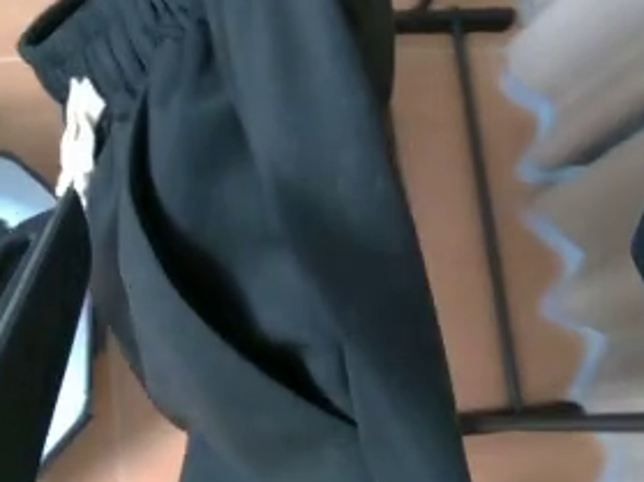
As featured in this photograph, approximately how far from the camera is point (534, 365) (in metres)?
1.337

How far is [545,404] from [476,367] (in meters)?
0.146

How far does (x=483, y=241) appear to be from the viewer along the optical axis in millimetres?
1369

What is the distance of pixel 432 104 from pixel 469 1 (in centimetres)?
23.7

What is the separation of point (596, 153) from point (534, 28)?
0.898ft

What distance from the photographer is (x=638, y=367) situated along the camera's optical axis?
1207 millimetres

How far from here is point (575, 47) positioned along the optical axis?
128.0cm

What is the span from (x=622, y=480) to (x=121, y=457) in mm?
841

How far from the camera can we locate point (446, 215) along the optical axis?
4.475 feet

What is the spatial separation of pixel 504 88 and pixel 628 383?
597 mm

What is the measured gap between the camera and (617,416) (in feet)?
2.762

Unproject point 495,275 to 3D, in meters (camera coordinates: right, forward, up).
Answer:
(0.311, 1.356, -0.063)

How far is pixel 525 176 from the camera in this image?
1.413m

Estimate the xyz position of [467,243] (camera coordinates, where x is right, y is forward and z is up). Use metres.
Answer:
(0.262, 1.361, -0.005)

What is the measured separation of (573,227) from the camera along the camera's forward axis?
133.6cm

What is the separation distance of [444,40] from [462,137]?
0.648 feet

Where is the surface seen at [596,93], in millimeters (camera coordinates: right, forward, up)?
(444, 1220, 239)

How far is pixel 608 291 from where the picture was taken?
1228 mm
